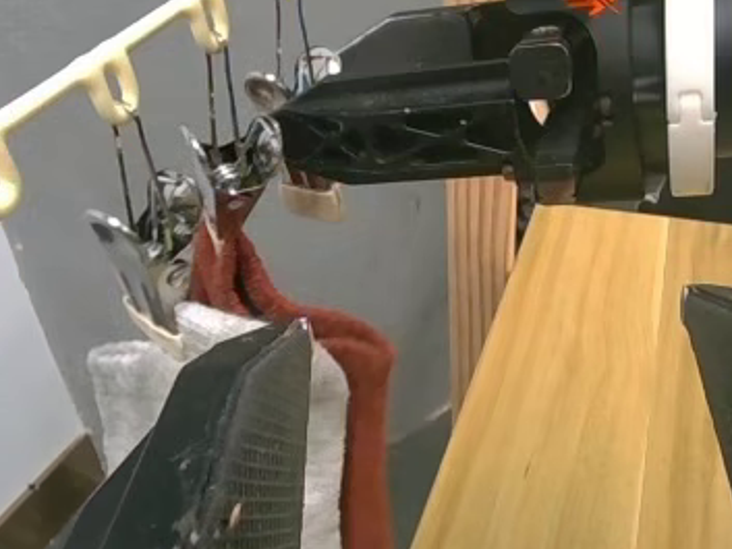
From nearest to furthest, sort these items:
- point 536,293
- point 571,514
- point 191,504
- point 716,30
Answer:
point 191,504 → point 716,30 → point 571,514 → point 536,293

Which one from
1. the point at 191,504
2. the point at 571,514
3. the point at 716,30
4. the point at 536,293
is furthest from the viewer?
the point at 536,293

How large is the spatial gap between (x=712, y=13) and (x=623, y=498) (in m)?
0.270

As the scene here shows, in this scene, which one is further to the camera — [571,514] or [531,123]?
[571,514]

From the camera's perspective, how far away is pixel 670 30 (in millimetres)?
165

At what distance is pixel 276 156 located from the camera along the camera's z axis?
0.194m

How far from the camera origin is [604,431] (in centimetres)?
41.4

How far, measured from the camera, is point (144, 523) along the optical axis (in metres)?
0.067

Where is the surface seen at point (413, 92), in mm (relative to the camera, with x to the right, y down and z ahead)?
(11, -40, 181)

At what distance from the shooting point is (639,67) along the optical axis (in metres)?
0.170

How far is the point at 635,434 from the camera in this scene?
16.18 inches

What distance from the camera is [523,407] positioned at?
1.425 feet

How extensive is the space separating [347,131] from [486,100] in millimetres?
33

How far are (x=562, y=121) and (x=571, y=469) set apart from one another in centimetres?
26.0

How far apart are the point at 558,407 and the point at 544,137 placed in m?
0.281

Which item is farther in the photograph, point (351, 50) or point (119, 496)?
point (351, 50)

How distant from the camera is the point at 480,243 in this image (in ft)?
1.712

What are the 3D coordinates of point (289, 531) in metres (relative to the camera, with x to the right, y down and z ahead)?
(-0.008, 0.028, 0.088)

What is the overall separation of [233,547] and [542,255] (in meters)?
0.511

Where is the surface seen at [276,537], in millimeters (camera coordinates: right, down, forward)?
(-9, 27, 83)

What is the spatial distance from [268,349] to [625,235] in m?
0.527

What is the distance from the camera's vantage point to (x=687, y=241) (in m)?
0.567
